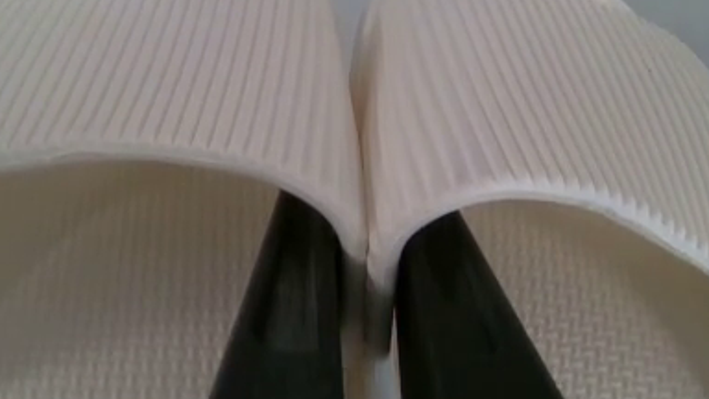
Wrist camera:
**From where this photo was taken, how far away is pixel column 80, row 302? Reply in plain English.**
The photo places pixel column 80, row 302 at a depth of 14.9 cm.

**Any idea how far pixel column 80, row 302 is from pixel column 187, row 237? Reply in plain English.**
Pixel column 80, row 302 and pixel column 187, row 237 sit about 3.1 cm from each other.

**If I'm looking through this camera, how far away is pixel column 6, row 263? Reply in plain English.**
From where the picture was taken, pixel column 6, row 263 is about 14.8 cm away.

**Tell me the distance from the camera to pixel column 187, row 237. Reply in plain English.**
The distance between the lens and pixel column 187, row 237 is 15.6 cm.

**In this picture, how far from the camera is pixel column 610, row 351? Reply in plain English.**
Looking through the camera, pixel column 610, row 351 is about 15.4 cm away.

